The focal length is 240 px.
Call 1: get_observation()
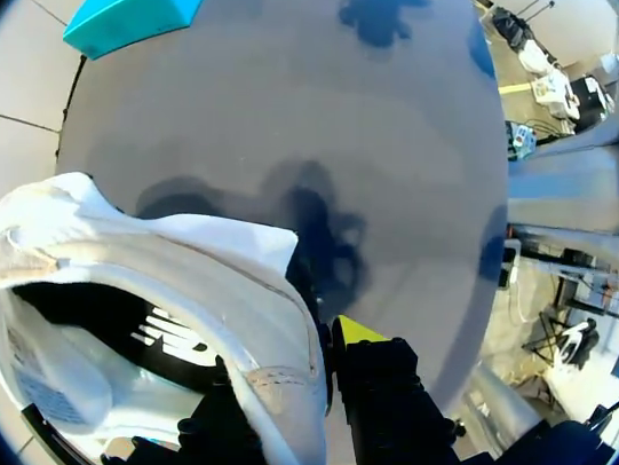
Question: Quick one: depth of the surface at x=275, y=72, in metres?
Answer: It's about 0.315 metres away.

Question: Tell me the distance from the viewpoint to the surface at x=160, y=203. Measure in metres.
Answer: Depth: 0.328 metres.

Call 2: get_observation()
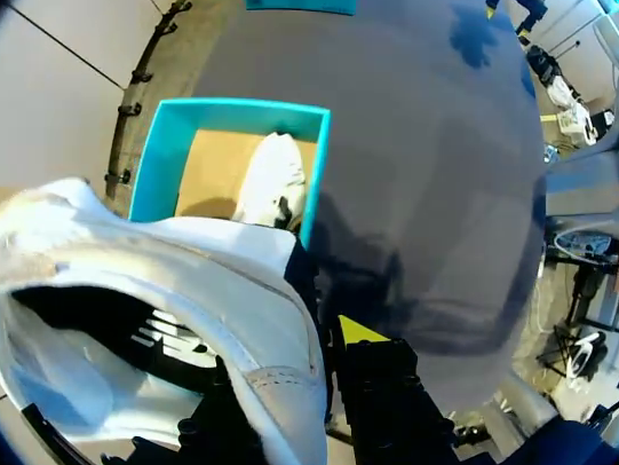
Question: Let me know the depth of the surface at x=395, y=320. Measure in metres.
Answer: Looks like 0.456 metres.

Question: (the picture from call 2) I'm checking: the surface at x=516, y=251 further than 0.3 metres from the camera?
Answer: Yes.

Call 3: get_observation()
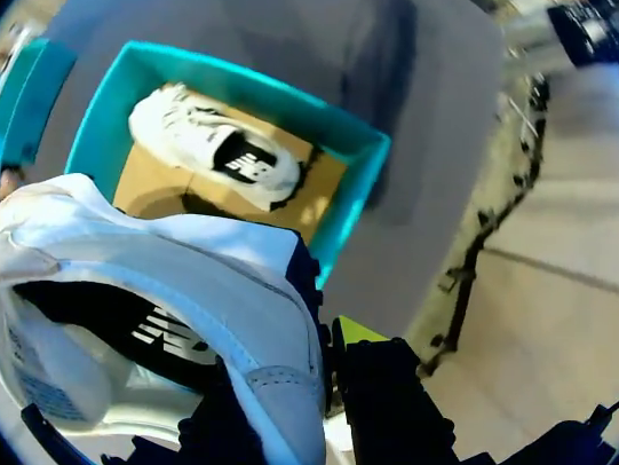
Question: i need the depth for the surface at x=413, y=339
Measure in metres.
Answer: Roughly 1.247 metres from the viewpoint.

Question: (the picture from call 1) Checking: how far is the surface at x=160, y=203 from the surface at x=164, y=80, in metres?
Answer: Estimated: 0.221 metres.

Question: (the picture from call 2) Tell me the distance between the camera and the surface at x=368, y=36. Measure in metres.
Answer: Its depth is about 0.442 metres.

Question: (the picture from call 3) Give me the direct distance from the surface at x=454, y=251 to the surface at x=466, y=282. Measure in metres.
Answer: It comes to 0.214 metres.

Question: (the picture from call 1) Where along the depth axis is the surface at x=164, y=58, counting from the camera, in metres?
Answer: Looks like 0.300 metres.

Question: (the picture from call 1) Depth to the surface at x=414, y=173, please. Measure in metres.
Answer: About 0.341 metres from the camera.

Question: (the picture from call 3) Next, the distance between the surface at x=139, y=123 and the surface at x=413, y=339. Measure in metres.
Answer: Around 1.534 metres.

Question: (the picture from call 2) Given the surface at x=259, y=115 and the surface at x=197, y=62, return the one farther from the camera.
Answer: Probably the surface at x=197, y=62.

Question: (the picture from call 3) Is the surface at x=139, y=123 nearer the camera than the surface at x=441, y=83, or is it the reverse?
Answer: The surface at x=139, y=123, by the look of it.

